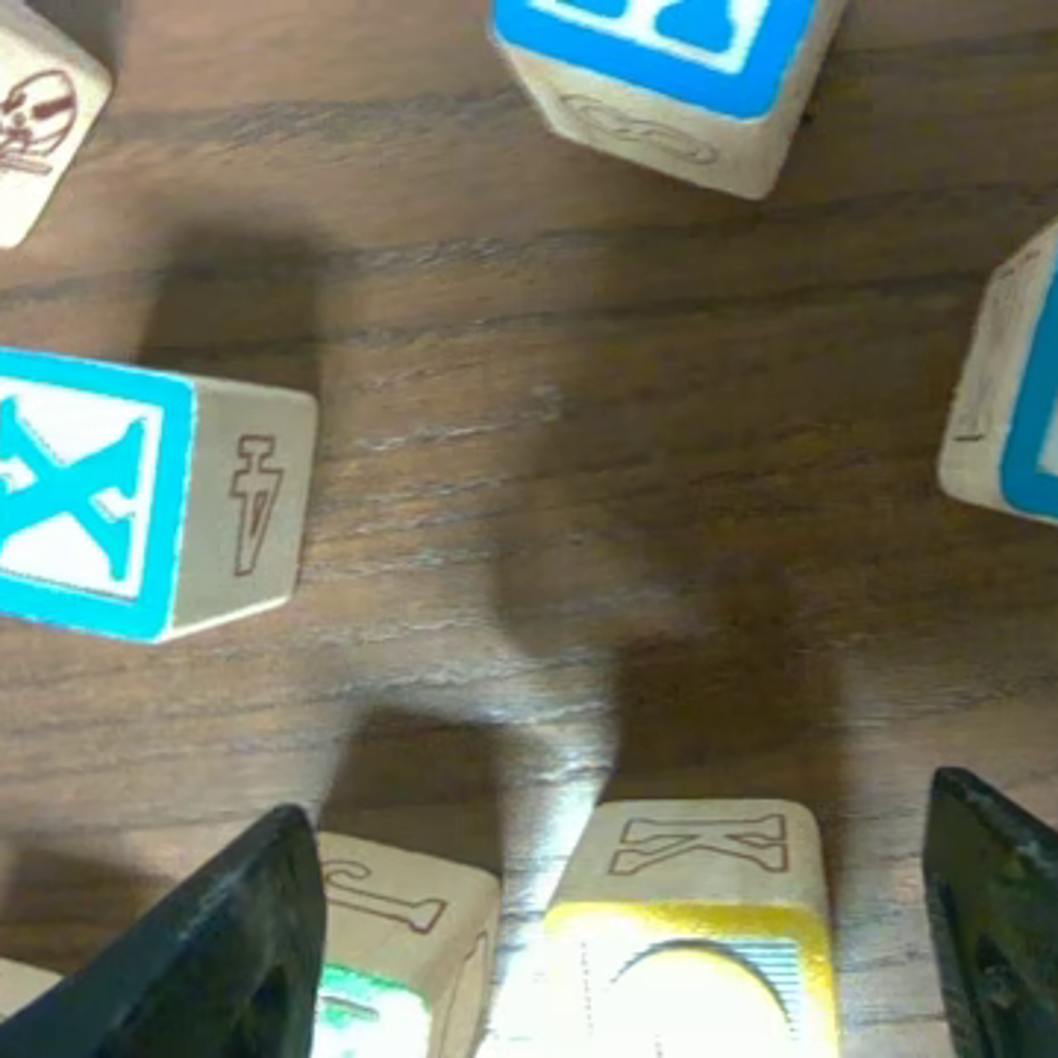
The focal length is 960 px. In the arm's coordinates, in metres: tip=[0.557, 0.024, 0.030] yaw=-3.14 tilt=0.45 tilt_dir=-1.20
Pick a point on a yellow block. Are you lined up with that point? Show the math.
Yellow block: pixel (674, 941)
Spot straight below the gripper: (627, 801)
Gap right in the picture ≈ 0.007 m
Gap up in the picture ≈ -0.009 m
Picture right, in the arm's axes = (cos(yaw), sin(yaw)) = (cos(-3.14), sin(-3.14)) = (-1.000, -0.002)
Picture up, in the arm's axes = (-sin(yaw), cos(yaw)) = (0.002, -1.000)
Move = gap right · picture right + gap up · picture up = 0.007 · (-1.000, -0.002) + (-0.009) · (0.002, -1.000) = (-0.007, 0.009) m
Target = tip + move = (0.557, 0.024) + (-0.007, 0.009) = (0.550, 0.033) m
Length of the move = √((-0.007)² + 0.009²) = 0.011 m
Lined up (within 0.02 m)? 0.011 < 0.02, so yes
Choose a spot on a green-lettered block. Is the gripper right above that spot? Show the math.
Green-lettered block: pixel (383, 956)
Spot straight below the gripper: (627, 801)
Gap right in the picture ≈ -0.027 m
Gap up in the picture ≈ -0.015 m
Picture right, in the arm's axes = (cos(yaw), sin(yaw)) = (cos(-3.14), sin(-3.14)) = (-1.000, -0.002)
Picture up, in the arm's axes = (-sin(yaw), cos(yaw)) = (0.002, -1.000)
Move = gap right · picture right + gap up · picture up = -0.027 · (-1.000, -0.002) + (-0.015) · (0.002, -1.000) = (0.027, 0.015) m
Target = tip + move = (0.557, 0.024) + (0.027, 0.015) = (0.584, 0.039) m
Length of the move = √(0.027² + 0.015²) = 0.031 m
Lined up (within 0.02 m)? 0.031 ≥ 0.02, so no
